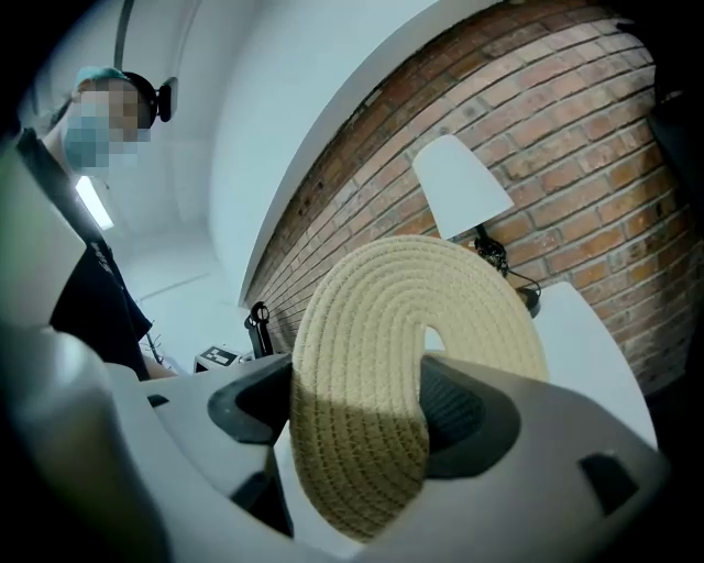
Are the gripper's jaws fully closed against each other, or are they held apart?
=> The jaws are held apart, with an object between them.
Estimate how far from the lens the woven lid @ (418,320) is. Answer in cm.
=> 9.7 cm
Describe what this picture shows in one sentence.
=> A wrist-mounted or hand-held gripper holds a beige, coiled woven item near a white surface with a lamp, while a person wearing a face mask stands to the left.
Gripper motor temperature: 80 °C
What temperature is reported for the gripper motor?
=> The gripper motor temperature is reported as 80 °C.
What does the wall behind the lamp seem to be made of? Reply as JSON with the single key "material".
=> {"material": "brick"}
